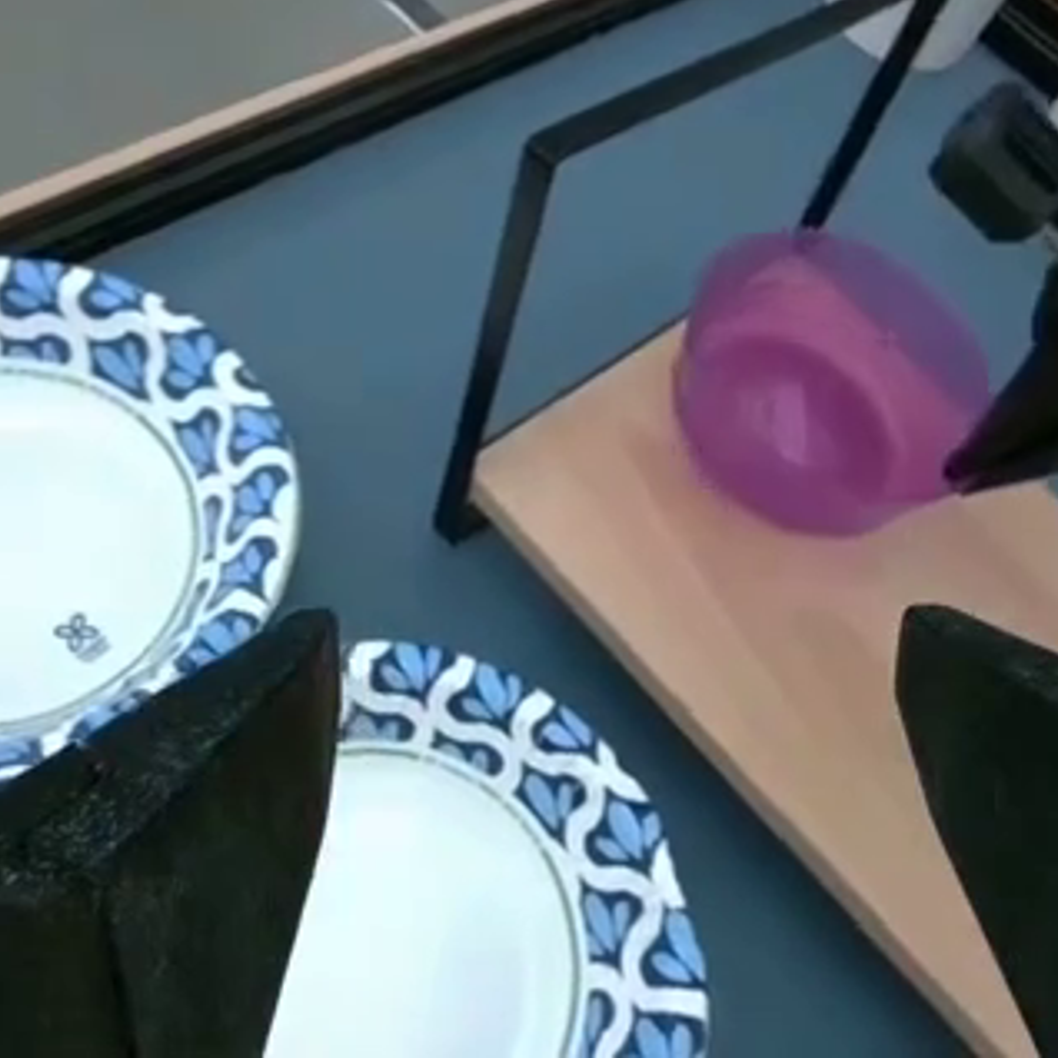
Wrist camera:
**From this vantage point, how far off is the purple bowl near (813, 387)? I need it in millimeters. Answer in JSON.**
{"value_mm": 382}

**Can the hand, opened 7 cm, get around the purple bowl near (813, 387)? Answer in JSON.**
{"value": false}

